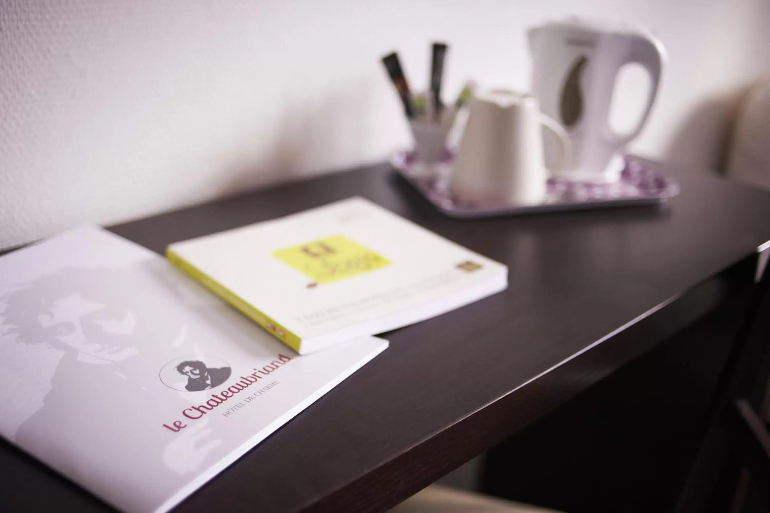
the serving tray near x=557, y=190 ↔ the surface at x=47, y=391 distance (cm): 54
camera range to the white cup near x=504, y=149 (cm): 82
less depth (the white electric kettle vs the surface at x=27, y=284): surface at x=27, y=284
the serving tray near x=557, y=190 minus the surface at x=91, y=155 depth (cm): 13
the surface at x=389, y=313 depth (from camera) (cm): 66
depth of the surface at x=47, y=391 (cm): 58
